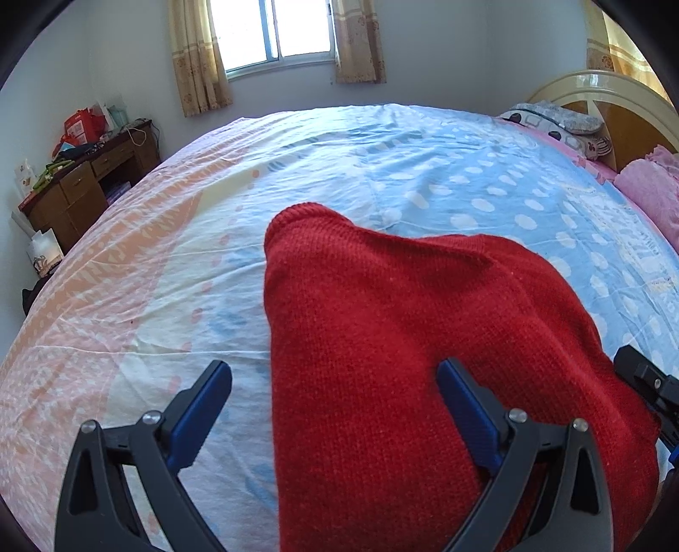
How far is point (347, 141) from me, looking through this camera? ~452 mm
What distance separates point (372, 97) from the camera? ~1511 mm
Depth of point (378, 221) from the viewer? ~234 mm
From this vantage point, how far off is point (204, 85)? ~1281 mm
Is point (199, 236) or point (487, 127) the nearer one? Point (199, 236)
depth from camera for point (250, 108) ~1546 mm
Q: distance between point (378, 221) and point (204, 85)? ~2016 mm
